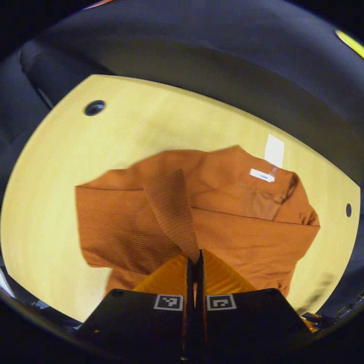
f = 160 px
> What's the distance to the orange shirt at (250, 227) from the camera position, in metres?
0.270 m from the camera.
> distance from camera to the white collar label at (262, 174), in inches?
Around 11.7 in.
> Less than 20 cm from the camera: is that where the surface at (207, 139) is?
no
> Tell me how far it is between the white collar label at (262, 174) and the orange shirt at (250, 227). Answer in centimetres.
Roughly 12.2 cm in a straight line.
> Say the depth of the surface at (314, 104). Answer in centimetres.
Approximately 17.3 cm.
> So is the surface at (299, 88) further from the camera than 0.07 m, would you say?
yes
